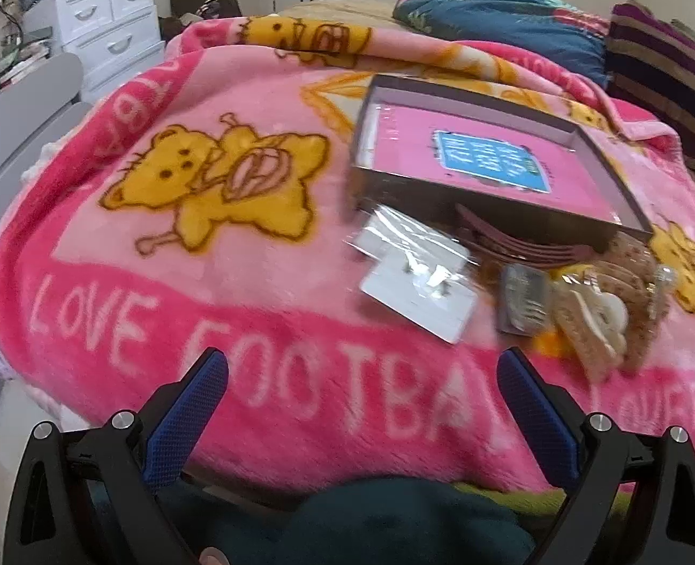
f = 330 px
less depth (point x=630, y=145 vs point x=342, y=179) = Point x=342, y=179.
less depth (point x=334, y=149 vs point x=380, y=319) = Point x=380, y=319.
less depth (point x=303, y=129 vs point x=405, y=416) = Point x=405, y=416.
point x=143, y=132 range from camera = 30.8 cm.
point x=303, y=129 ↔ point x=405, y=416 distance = 29.7 cm.
